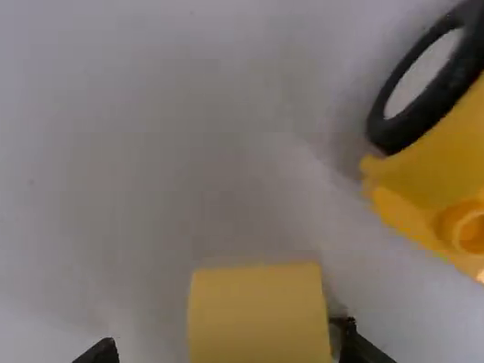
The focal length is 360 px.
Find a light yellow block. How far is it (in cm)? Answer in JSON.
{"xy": [258, 317], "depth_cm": 7.4}
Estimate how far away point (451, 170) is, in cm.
5.3
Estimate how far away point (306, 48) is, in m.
0.072
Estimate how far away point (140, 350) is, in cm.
10.7
